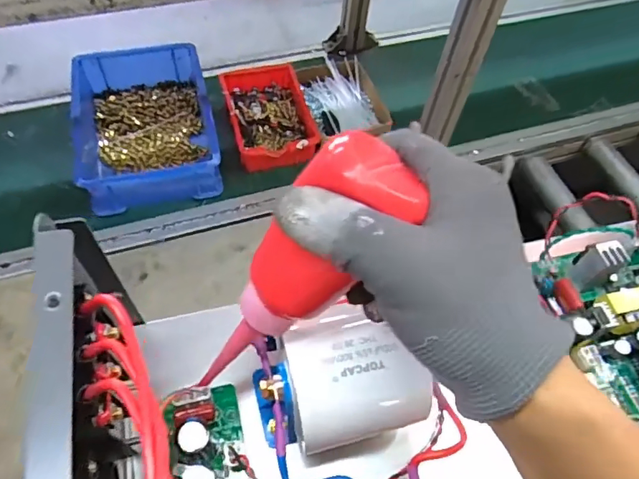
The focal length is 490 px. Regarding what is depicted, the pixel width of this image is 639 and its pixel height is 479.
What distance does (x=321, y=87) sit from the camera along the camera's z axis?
90.9cm

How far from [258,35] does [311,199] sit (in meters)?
0.95

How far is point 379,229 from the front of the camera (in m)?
0.17

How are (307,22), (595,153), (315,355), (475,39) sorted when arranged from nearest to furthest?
1. (315,355)
2. (475,39)
3. (595,153)
4. (307,22)

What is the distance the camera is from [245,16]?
3.423 ft

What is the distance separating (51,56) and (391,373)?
36.68 inches

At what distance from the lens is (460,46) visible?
645 millimetres

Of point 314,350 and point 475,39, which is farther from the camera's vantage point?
point 475,39

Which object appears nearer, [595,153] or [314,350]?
[314,350]

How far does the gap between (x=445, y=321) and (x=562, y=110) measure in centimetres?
96.4

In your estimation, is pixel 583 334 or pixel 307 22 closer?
pixel 583 334

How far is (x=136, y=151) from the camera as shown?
81.4 centimetres

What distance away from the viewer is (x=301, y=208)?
0.18m

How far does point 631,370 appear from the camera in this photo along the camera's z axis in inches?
12.27

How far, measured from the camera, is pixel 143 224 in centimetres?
76.6

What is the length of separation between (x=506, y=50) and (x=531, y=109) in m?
0.25

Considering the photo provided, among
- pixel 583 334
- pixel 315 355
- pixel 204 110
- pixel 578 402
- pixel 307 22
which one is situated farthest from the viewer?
pixel 307 22

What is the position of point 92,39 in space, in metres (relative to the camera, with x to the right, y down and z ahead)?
(-0.443, -0.392, 0.952)

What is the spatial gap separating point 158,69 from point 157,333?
69.7 centimetres

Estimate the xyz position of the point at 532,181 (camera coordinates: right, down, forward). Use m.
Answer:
(0.386, -0.104, 0.884)

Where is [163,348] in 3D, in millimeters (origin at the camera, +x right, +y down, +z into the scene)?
(-106, 75, 331)

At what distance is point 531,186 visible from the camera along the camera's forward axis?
883mm

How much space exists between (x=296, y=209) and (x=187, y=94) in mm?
784
